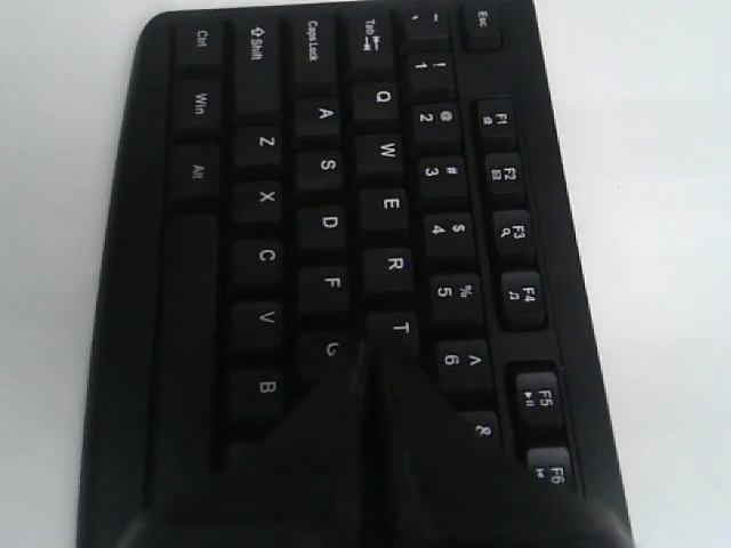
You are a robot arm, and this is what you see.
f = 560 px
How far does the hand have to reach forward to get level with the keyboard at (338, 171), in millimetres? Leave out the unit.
69
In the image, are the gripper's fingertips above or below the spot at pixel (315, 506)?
above
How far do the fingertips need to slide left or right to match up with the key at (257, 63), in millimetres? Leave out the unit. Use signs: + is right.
-35
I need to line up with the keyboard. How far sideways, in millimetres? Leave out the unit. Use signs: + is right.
-9
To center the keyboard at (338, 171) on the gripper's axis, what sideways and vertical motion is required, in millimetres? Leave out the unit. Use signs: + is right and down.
-9, -36
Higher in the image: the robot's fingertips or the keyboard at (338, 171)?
the keyboard at (338, 171)
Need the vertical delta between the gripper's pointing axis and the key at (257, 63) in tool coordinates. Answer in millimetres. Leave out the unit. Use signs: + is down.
-66
